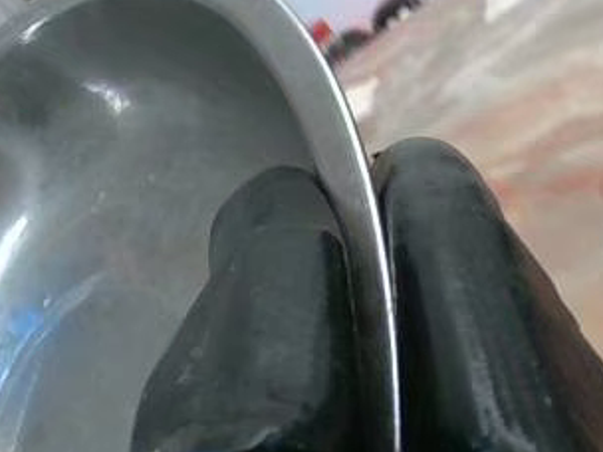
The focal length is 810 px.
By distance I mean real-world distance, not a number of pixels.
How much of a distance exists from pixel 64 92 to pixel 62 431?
74 millimetres

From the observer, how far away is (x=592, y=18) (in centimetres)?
49.8

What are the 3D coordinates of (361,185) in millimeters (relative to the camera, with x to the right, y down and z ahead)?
(6, -4, 82)

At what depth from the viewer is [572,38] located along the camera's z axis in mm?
493

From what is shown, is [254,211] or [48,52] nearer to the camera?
[254,211]

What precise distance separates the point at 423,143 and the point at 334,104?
0.039 feet

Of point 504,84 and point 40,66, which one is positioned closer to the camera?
point 40,66

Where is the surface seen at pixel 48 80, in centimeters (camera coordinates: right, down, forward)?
(-5.5, -3.2, 17.7)

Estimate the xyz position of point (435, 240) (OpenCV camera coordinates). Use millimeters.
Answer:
(12, 1, 72)

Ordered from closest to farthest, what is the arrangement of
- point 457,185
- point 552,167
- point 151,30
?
point 457,185
point 151,30
point 552,167

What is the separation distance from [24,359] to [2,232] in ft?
0.105

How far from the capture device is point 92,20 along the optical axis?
159 mm

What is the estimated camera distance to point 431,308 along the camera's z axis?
6.7 cm

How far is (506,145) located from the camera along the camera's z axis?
41.7 centimetres

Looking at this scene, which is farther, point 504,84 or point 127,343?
point 504,84

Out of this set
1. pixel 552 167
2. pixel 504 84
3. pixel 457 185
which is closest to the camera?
pixel 457 185

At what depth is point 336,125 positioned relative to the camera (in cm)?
8.8

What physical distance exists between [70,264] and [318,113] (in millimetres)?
112

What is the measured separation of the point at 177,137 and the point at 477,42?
51.5cm

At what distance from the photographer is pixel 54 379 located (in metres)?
0.182

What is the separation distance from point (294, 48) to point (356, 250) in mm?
33

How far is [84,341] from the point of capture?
17.6 centimetres

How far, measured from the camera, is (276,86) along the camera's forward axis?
11.3cm
